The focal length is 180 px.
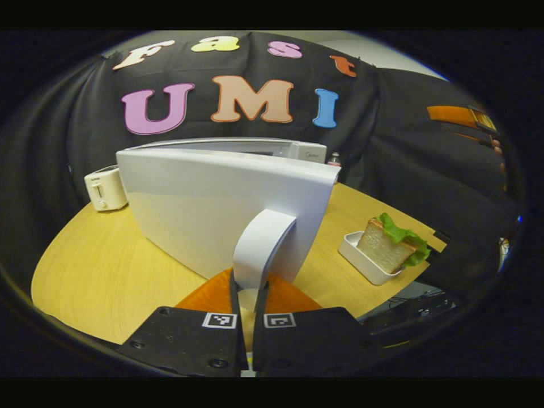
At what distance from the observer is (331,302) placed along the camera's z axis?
22.6 centimetres

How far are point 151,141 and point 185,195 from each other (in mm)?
608

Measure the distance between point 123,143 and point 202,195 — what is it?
2.216 feet

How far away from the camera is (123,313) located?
138mm

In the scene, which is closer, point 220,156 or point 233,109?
point 220,156

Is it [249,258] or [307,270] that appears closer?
[249,258]

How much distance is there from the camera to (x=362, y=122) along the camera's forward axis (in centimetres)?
78.4

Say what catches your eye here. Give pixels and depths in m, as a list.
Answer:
- shallow white rectangular tray (361, 263): 0.290 m

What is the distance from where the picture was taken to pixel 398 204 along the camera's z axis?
1.068 meters

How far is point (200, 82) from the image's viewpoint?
0.504m

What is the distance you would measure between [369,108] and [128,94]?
1.134 m

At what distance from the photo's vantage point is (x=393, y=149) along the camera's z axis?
87.7cm

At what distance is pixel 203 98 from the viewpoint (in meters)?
0.547

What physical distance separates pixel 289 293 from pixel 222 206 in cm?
8.6

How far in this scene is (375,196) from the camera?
1.008 metres

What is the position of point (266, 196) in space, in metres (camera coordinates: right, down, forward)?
(-0.004, -0.005, 0.114)

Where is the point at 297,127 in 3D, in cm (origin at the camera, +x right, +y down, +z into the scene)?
(12.7, -39.5, 75.8)

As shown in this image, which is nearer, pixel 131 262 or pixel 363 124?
pixel 131 262
